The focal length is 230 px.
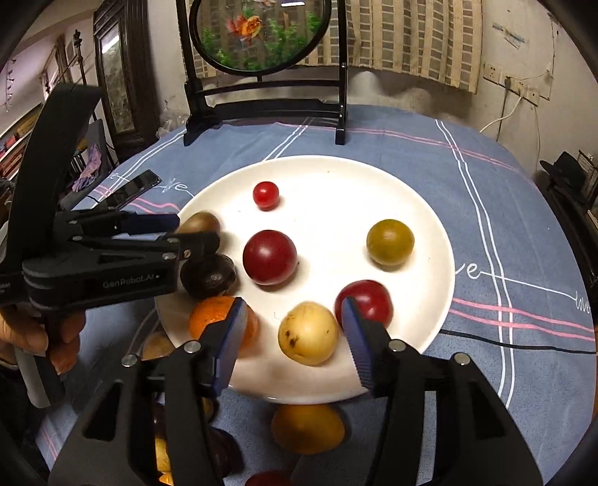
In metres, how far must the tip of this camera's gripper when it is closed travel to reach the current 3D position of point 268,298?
0.053

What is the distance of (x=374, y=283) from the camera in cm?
13.8

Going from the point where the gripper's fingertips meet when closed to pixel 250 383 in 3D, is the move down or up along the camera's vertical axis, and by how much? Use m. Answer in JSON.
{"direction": "down", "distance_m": 0.044}

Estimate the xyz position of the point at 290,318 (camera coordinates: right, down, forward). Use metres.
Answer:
(-0.004, 0.044, 0.131)

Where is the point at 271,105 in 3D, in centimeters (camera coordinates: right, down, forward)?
(-5.2, -29.1, 42.1)

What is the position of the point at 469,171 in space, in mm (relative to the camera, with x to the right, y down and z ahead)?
(276, -115, 276)

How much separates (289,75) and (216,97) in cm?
49.6

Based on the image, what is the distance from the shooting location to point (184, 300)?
0.167 metres

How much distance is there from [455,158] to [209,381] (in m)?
0.428

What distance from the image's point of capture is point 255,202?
9.47 inches

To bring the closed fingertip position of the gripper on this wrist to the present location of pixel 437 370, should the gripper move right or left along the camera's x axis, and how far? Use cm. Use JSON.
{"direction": "right", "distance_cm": 5.1}

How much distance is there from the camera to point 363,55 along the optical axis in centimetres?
69.8

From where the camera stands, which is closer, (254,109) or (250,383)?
(250,383)

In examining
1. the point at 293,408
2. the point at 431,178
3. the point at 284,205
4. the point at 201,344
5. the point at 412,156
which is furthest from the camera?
the point at 412,156

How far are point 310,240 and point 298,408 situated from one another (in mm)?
146

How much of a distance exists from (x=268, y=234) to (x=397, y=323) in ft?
0.378

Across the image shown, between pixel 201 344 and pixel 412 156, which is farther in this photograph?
pixel 412 156

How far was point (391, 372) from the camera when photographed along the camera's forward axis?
0.213 feet

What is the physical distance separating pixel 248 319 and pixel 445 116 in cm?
112.3

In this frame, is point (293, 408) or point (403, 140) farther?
point (403, 140)

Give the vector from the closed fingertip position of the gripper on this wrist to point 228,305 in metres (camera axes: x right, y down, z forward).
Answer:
(-0.042, 0.001, 0.004)

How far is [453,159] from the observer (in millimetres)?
301

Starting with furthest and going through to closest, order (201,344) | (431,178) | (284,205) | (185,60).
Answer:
(185,60) → (431,178) → (284,205) → (201,344)

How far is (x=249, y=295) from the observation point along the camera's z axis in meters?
0.180

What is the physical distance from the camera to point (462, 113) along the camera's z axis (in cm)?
69.8

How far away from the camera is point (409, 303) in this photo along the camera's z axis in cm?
15.7

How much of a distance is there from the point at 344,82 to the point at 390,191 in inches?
10.57
